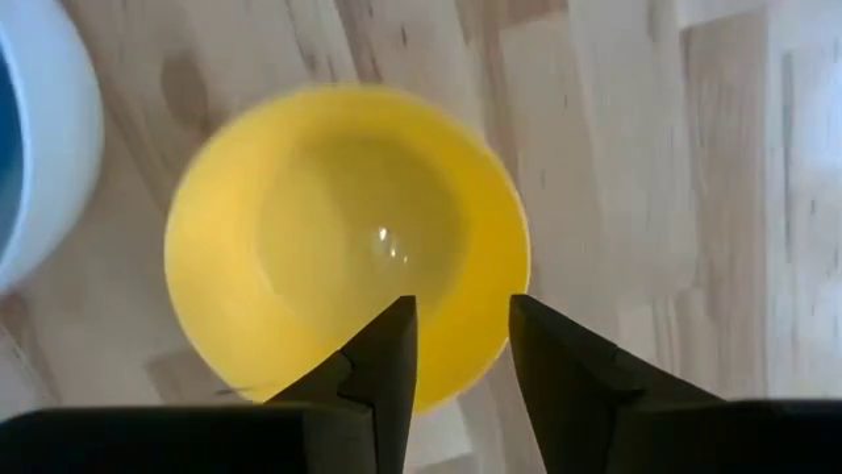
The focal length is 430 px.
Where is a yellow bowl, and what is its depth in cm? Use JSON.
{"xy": [345, 236], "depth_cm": 18.4}
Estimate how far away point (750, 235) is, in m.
0.208
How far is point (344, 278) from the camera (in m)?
0.190
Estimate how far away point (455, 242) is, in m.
0.186
